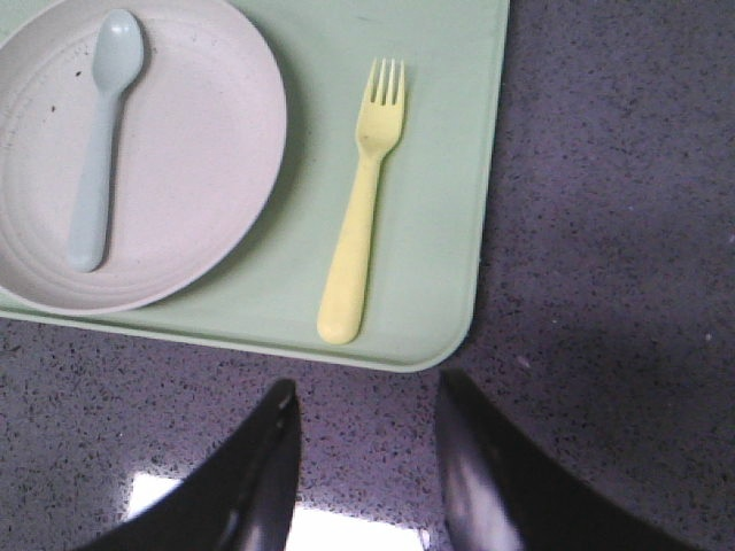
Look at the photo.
### How far off is the surface at (x=478, y=296) from whoever took this picture? [mm] A rough figure will do. Use a full sentence.
From the viewpoint of this photo, the surface at (x=478, y=296) is 291 millimetres away.

### How far off is the surface at (x=121, y=199) from whoever took this picture? [mm] A rough figure will do. Use a full sentence.
From the viewpoint of this photo, the surface at (x=121, y=199) is 322 millimetres away.

### How far off is the surface at (x=695, y=414) from whoever took this picture? [mm] A rough figure will do. Use a full sentence.
From the viewpoint of this photo, the surface at (x=695, y=414) is 263 millimetres away.

### How far off is the surface at (x=617, y=403) from whoever took this picture? [mm] A rough figure will do. Use a full sentence.
From the viewpoint of this photo, the surface at (x=617, y=403) is 269 millimetres away.

### How far off is the surface at (x=250, y=428) from whoever took this picture? [mm] A rough figure will do. Use a full sentence.
From the viewpoint of this photo, the surface at (x=250, y=428) is 91 millimetres away.

### How far off is the surface at (x=665, y=489) from whoever took this picture? [mm] A rough figure will do. Use a full sentence.
From the viewpoint of this photo, the surface at (x=665, y=489) is 258 millimetres away.

### Straight-line distance, the surface at (x=121, y=199) to the surface at (x=493, y=231)? [mm] A rough figure will do. Use a full sentence.
Measured in 3D, the distance from the surface at (x=121, y=199) to the surface at (x=493, y=231) is 208 millimetres.

### Could you estimate how far the surface at (x=493, y=231) is from the camera? [mm] A rough figure will do. Tell me briefly.
The scene depth at the surface at (x=493, y=231) is 298 millimetres.

